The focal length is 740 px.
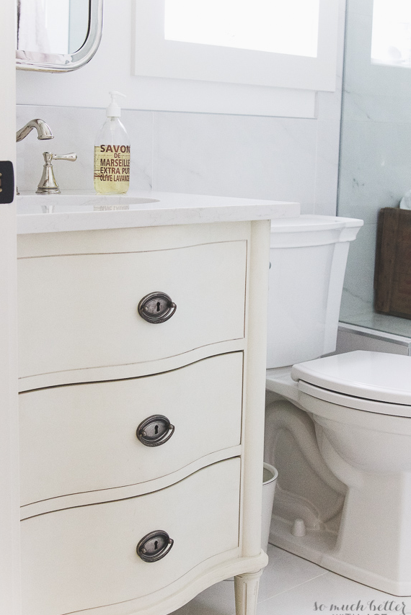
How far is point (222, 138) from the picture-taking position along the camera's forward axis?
1.79 m

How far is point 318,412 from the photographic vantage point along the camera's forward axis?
156 cm

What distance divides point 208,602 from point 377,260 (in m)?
1.08

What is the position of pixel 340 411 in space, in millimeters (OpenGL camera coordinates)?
(276, -213, -1505)

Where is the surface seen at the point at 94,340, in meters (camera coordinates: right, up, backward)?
(-0.16, -0.05, -1.06)

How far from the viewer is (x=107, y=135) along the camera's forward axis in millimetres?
1447

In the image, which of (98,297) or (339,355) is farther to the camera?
(339,355)

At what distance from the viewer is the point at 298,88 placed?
1921 mm

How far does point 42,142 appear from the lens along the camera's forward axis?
149 cm

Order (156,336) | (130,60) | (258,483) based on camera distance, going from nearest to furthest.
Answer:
1. (156,336)
2. (258,483)
3. (130,60)

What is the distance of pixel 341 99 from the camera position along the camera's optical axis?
80.9 inches

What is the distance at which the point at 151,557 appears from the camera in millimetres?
1168

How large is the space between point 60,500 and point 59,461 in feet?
0.20

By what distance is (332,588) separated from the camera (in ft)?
5.17

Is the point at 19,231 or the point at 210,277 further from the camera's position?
the point at 210,277

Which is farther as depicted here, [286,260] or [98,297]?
[286,260]

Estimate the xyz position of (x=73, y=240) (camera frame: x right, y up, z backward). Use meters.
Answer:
(-0.18, 0.09, -1.02)

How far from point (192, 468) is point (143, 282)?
0.34 meters

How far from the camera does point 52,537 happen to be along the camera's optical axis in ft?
3.51

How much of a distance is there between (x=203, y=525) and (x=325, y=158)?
46.0 inches

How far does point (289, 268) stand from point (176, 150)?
38cm

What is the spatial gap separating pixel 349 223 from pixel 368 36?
60 cm

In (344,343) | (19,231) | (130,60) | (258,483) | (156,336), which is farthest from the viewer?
(344,343)
